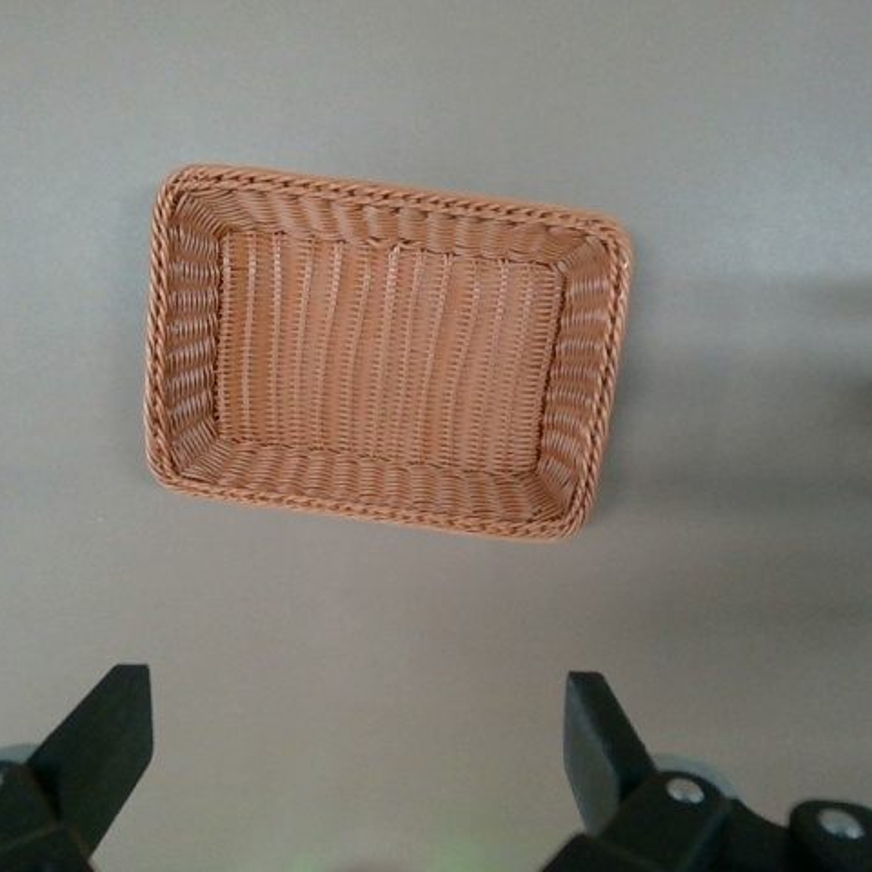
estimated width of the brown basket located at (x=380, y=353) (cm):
24.0
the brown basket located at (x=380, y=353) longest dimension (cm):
34.0
